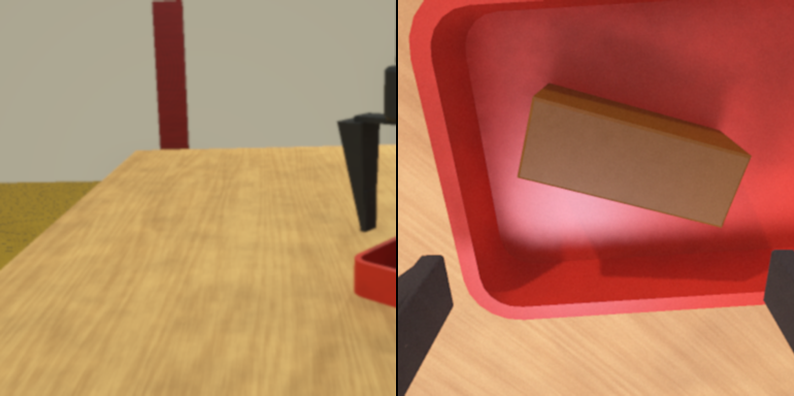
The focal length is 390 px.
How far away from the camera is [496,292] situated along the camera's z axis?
0.490 feet

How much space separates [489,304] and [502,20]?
0.331ft

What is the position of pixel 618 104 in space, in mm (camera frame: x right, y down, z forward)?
(8, -33, 141)

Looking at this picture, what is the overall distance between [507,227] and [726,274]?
92 mm

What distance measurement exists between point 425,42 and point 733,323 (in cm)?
17.4

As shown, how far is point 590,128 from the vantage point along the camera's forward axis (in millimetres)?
114

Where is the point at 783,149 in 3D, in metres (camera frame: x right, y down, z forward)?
(0.074, -0.019, 0.154)

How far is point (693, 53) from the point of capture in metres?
0.14

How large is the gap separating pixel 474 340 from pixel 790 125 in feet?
0.57

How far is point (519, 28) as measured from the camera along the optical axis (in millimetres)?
139

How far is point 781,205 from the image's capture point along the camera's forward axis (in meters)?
0.16

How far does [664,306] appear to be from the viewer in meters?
0.15

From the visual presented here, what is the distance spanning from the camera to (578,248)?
0.17 m

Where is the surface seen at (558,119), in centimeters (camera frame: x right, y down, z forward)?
(-1.1, -2.3, 11.3)

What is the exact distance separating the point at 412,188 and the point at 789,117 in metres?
0.15

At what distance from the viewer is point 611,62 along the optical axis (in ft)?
0.47

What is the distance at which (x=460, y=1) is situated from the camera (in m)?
0.11
